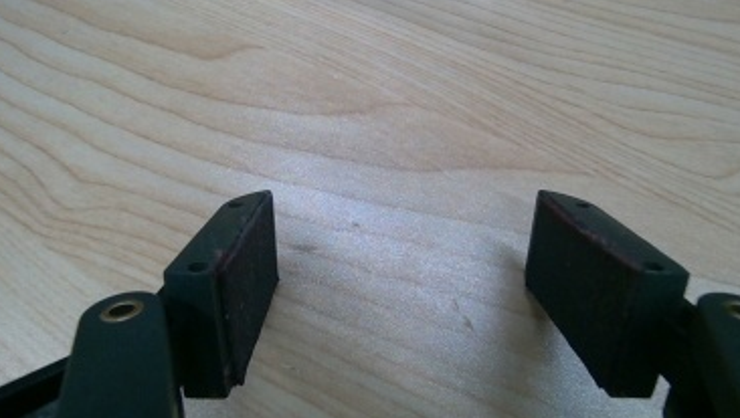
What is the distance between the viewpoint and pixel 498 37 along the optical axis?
0.151m

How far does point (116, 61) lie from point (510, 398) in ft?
0.507

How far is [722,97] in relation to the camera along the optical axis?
5.46 inches

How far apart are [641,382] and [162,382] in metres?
0.071

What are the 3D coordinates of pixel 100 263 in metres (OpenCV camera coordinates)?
(-0.069, 0.014, 0.112)

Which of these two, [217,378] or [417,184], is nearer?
[217,378]

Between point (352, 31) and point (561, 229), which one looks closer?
point (561, 229)

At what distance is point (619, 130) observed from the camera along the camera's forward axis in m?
0.133

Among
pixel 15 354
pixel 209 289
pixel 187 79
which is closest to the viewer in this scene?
pixel 209 289

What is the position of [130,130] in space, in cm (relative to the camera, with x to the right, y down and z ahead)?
(-7.2, -2.4, 13.1)

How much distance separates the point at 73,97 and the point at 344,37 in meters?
0.089

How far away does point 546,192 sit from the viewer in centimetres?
9.0

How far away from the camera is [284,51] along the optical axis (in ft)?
0.482

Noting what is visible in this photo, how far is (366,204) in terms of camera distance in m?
0.120

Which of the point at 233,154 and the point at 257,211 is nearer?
the point at 257,211

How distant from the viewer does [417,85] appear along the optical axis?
0.460ft

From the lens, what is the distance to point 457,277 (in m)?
0.111

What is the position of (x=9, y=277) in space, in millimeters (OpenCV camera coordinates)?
(-91, 17, 110)

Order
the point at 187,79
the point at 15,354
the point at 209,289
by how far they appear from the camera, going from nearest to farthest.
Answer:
the point at 209,289, the point at 15,354, the point at 187,79

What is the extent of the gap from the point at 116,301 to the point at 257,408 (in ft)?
0.149

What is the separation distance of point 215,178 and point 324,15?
0.074 metres

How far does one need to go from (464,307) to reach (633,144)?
2.92 inches

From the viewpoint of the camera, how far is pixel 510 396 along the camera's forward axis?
98 mm
